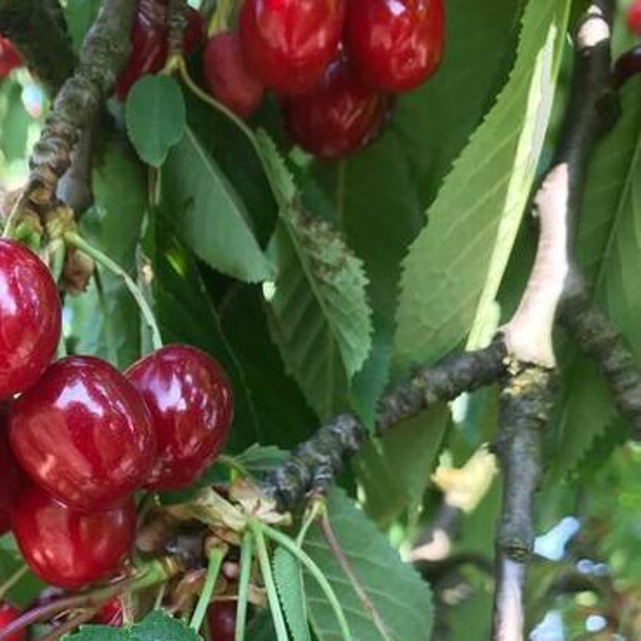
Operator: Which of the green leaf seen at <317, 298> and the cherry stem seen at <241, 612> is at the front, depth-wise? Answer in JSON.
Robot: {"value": "cherry stem"}
